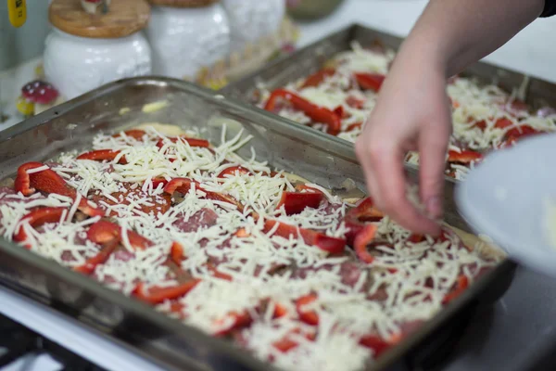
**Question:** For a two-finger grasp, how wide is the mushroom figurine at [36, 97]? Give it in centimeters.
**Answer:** 4.0 cm

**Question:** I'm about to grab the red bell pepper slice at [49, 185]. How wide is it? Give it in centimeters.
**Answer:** 1.8 cm

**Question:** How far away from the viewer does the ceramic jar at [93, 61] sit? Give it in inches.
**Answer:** 40.6 in

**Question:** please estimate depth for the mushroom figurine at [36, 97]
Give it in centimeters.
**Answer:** 104.4 cm

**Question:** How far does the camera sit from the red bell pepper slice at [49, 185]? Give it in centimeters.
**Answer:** 91.6 cm

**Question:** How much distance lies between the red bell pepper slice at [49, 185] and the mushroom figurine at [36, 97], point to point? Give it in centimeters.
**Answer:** 15.7 cm

